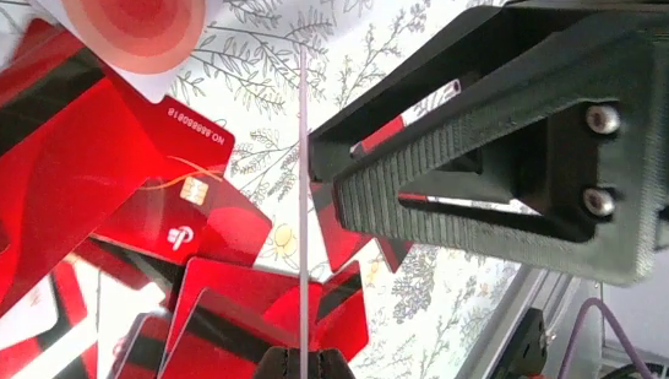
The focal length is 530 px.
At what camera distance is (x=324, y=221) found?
0.26 m

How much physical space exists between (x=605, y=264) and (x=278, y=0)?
0.16 metres

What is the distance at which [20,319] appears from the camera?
150mm

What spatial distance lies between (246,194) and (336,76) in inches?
3.03

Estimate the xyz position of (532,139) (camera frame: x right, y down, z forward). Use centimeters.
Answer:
(6.4, -1.6, 17.8)

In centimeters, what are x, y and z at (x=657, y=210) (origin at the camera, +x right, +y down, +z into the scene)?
(8.0, 0.5, 13.7)

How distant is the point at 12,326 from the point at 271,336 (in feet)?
0.36

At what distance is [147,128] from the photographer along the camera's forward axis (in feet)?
0.58

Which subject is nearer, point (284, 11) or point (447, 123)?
point (447, 123)

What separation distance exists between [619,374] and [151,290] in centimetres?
65.1

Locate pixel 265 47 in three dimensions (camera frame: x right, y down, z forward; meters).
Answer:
(-0.029, -0.059, 0.218)

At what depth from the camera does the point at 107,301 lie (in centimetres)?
17.2

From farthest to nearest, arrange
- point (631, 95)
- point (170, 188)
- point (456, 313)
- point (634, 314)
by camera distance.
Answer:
point (634, 314), point (456, 313), point (170, 188), point (631, 95)

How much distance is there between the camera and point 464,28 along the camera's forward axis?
16.6 cm

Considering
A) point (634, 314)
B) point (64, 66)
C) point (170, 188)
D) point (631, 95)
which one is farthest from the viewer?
point (634, 314)

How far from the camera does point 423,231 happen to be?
0.451 ft

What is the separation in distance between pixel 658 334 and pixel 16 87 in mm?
774

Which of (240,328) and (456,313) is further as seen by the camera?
(456,313)

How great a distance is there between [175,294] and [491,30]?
0.14m

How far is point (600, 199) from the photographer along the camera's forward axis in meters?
0.13

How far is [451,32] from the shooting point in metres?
0.17

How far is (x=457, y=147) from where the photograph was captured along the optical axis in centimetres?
12.9

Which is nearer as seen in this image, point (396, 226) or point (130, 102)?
point (396, 226)
